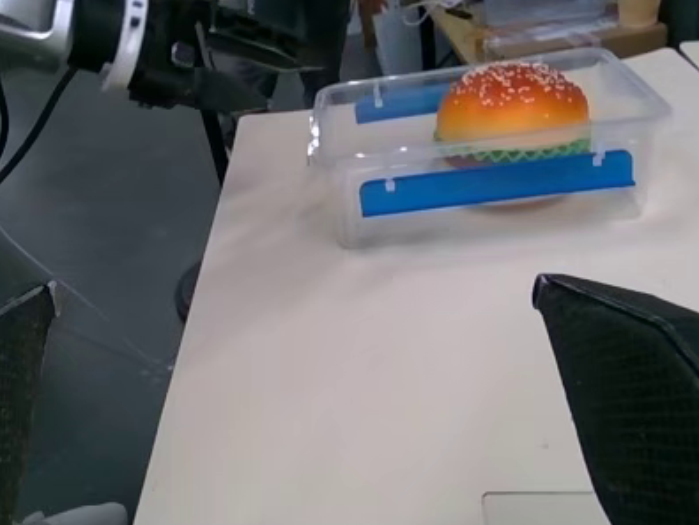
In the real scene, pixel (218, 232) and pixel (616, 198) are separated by 25 centimetres, point to point.
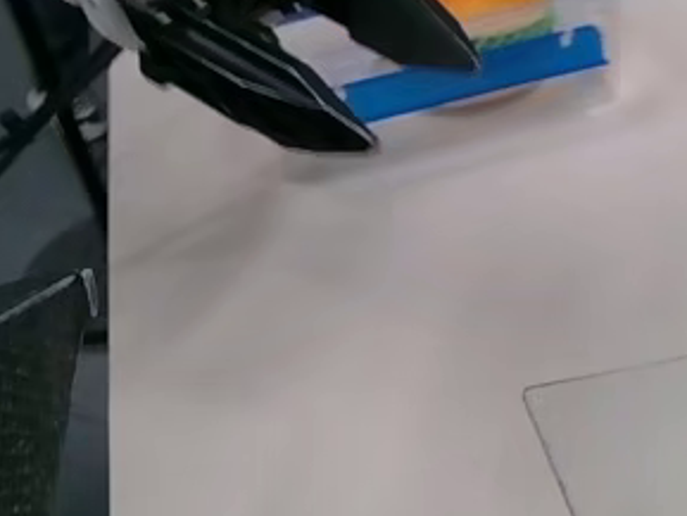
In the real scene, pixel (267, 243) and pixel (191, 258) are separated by 3 centimetres, point to point.
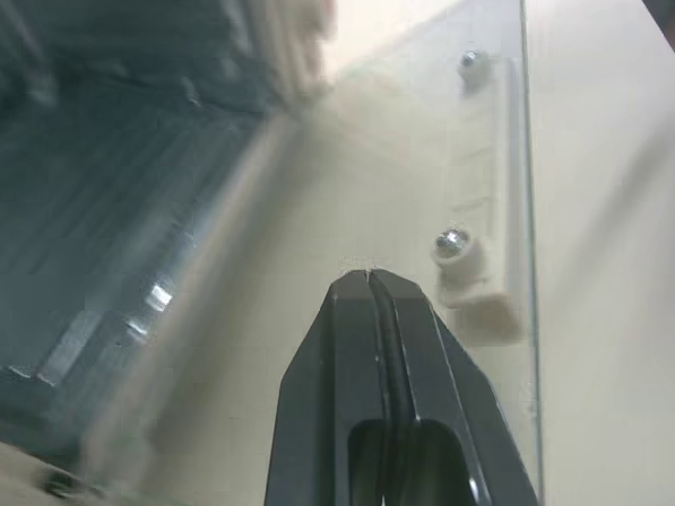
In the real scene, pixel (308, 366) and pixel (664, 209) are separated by 23 centimetres, point to point.
